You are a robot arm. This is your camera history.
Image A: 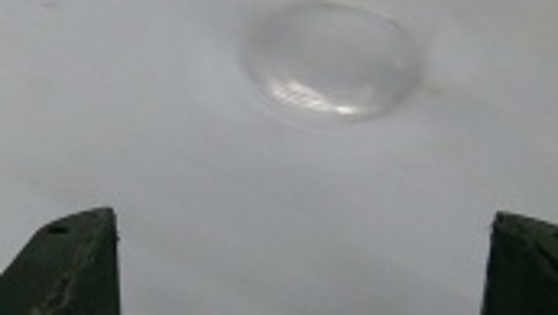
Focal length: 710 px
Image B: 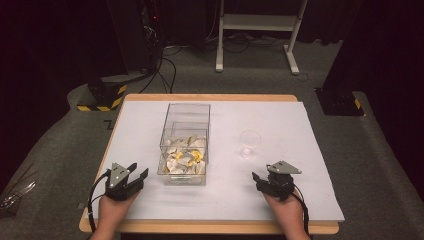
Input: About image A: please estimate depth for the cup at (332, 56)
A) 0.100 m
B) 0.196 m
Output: B) 0.196 m
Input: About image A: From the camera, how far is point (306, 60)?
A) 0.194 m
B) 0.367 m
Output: A) 0.194 m
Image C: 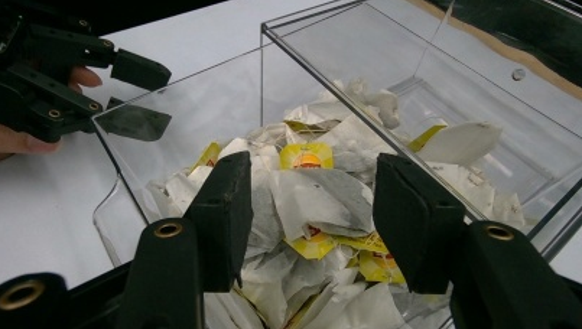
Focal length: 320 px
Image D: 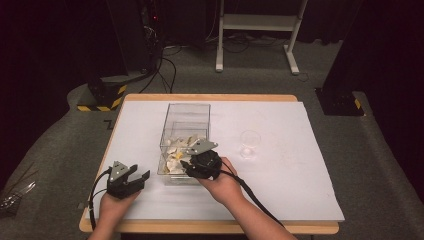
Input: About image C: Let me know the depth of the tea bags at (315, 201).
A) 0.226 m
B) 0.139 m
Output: B) 0.139 m
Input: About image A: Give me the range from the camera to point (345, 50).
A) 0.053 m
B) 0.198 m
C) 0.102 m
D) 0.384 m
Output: B) 0.198 m
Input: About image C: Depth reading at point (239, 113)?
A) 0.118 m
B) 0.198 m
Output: B) 0.198 m
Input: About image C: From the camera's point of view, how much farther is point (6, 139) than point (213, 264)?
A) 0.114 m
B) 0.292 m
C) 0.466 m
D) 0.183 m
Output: A) 0.114 m
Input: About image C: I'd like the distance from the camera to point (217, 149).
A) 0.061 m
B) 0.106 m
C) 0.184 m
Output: C) 0.184 m
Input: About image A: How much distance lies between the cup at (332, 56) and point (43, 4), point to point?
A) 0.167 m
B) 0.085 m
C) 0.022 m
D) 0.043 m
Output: B) 0.085 m
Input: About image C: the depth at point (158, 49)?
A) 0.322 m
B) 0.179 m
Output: A) 0.322 m
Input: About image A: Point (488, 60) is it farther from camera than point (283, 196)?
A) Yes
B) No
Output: A) Yes
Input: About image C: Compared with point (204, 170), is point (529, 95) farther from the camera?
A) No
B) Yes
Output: B) Yes
